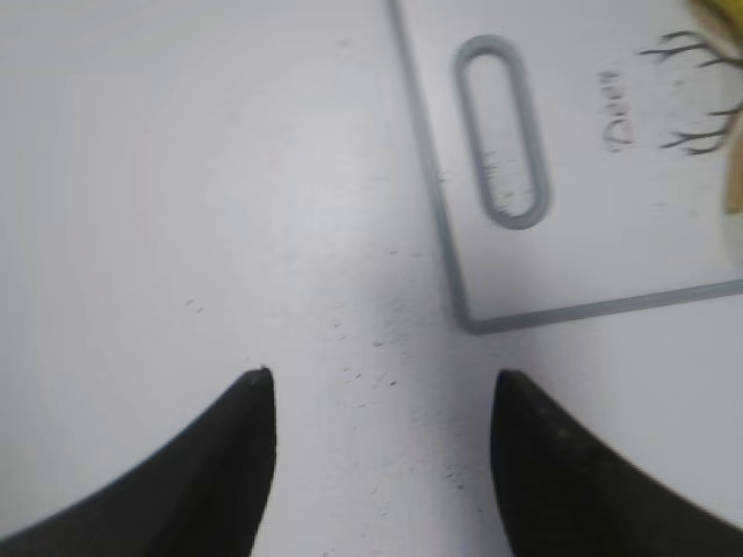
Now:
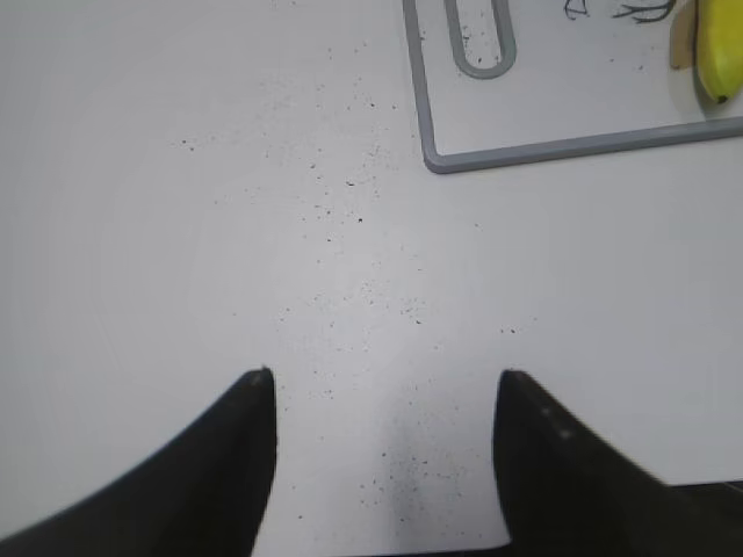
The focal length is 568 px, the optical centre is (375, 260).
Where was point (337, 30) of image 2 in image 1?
[347, 165]
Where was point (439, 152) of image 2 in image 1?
[473, 316]
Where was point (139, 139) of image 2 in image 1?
[147, 305]
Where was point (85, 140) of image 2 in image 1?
[88, 309]
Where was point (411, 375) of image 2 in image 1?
[452, 533]
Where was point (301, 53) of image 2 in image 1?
[309, 195]
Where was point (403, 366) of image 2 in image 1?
[444, 524]
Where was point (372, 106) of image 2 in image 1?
[394, 256]
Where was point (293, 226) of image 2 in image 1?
[323, 393]
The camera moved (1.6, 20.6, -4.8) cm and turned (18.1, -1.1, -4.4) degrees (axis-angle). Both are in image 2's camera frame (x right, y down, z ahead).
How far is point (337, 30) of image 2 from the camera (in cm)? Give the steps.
In image 1: (347, 165)
Lens distortion: small
Corrected for the turn = (347, 165) rotated by (-18.1, 1.1, 4.4) degrees = (358, 344)
Shift in y = 344 - 30 = 314 px
Pixels from centre = 344 - 260 = 84 px
Depth = (focal length * move down - pixels from centre * move ahead) / shift = (568 * 20.6 - 84 * (-4.8)) / 314 = (11700.8 - (-403.2)) / 314 = 12104 / 314 = 38.5 cm
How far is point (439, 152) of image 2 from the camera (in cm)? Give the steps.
In image 1: (473, 316)
Lens distortion: small
Corrected for the turn = (473, 316) rotated by (-18.1, 1.1, 4.4) degrees = (481, 519)
Shift in y = 519 - 152 = 367 px
Pixels from centre = 519 - 260 = 259 px
Depth = (focal length * move down - pixels from centre * move ahead) / shift = (568 * 20.6 - 259 * (-4.8)) / 367 = (11700.8 - (-1243.2)) / 367 = 12944 / 367 = 35.3 cm
